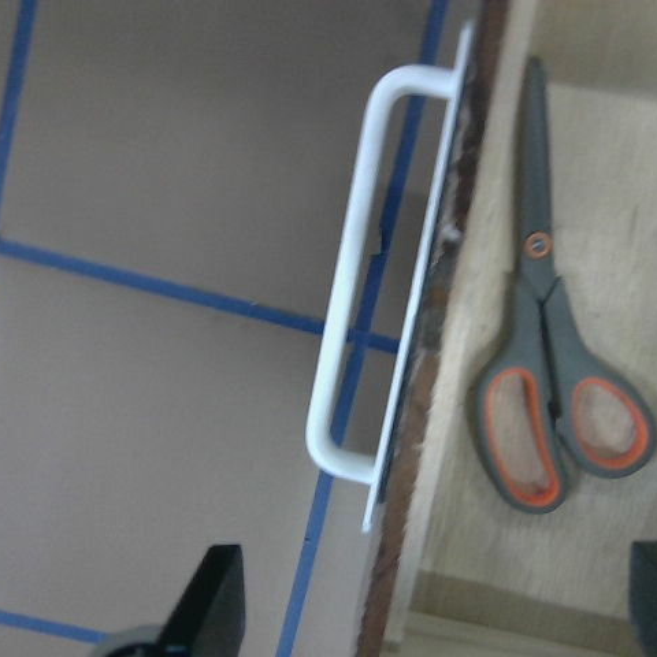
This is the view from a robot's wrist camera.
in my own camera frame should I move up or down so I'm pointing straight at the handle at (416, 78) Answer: Up
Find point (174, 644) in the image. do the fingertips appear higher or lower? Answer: Higher
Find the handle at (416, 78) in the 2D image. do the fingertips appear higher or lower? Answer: Lower
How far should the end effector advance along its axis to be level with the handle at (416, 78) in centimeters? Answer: 9.9 centimeters
